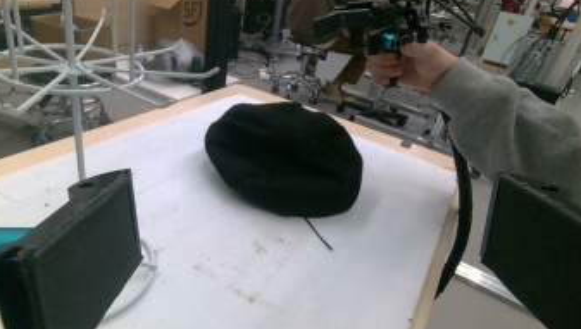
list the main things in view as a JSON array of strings ["black beret", "white table with wooden edge", "grey metal rack", "black gripper jaws", "person's arm in a grey sleeve", "cardboard box", "wheeled chair base"]
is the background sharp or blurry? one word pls Blurry
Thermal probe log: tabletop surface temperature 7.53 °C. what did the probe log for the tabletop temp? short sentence The tabletop surface was logged at 7.53 °C.
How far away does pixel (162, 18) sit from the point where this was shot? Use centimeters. about 286.6 cm
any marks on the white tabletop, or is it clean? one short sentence It has some brownish smudges and specks near the front.
